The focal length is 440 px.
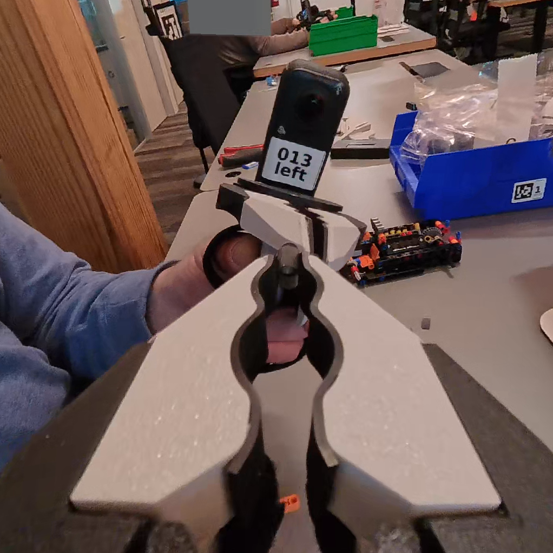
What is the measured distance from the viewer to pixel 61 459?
6.9 cm

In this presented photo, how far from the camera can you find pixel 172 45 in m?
1.131

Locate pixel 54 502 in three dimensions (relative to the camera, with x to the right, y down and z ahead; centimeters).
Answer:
(-3.2, 3.3, 6.2)

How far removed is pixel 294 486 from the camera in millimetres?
325

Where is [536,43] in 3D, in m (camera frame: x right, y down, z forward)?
(2.233, -1.981, 3.793)

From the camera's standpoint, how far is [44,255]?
452mm

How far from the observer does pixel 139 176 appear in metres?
0.930

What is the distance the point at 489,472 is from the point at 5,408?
371mm

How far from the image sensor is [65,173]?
777mm

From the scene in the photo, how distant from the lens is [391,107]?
1.176m

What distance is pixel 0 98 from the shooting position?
2.349 ft

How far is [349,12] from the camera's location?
2612mm

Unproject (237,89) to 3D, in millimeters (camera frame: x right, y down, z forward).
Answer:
(-184, -903, 2180)

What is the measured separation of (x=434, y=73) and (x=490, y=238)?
1087 millimetres

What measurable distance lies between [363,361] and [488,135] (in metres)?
0.626
